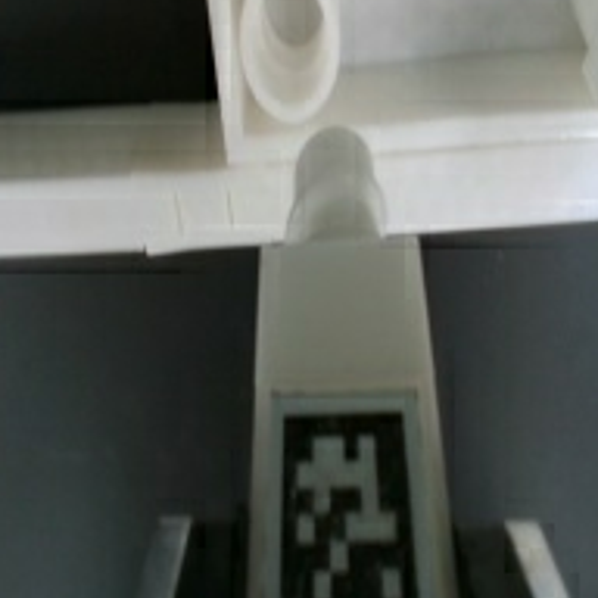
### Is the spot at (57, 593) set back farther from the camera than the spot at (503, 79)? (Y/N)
Y

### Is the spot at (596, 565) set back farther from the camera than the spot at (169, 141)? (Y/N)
Y

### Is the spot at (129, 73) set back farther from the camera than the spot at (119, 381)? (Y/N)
N

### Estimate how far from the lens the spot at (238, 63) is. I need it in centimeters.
17.3

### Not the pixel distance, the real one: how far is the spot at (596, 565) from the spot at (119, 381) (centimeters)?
28.5

